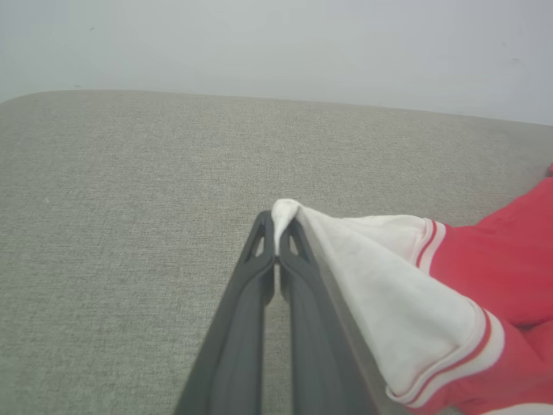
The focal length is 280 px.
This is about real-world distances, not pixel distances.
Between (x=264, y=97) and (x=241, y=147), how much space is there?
336 mm

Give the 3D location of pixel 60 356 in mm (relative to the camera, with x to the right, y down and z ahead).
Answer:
(-120, 82, 156)

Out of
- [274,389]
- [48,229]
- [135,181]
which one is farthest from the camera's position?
[135,181]

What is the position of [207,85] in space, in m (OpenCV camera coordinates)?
(-0.142, -0.251, 0.572)

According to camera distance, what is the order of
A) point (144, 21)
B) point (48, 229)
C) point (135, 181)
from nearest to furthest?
point (48, 229)
point (135, 181)
point (144, 21)

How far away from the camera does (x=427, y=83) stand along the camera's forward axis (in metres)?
0.584

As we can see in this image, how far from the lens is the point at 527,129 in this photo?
1.397 ft

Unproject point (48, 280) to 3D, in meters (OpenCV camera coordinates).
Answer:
(-0.148, 0.048, 0.183)

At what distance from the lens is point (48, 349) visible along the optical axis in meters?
0.158

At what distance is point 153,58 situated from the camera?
533 mm

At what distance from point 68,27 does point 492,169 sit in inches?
28.10

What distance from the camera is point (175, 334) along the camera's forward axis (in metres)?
0.168

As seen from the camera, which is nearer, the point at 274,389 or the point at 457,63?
the point at 274,389

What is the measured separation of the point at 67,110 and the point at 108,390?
1.136 ft

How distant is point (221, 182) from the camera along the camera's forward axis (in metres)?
0.258

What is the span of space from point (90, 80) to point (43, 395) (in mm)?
602

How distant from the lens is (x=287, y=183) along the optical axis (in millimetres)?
264

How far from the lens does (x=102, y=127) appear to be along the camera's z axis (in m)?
0.319

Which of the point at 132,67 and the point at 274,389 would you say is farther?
the point at 132,67

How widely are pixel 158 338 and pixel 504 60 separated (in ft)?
2.558

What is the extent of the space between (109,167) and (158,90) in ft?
1.255

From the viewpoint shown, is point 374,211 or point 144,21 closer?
point 374,211

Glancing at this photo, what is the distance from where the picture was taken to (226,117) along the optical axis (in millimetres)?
361
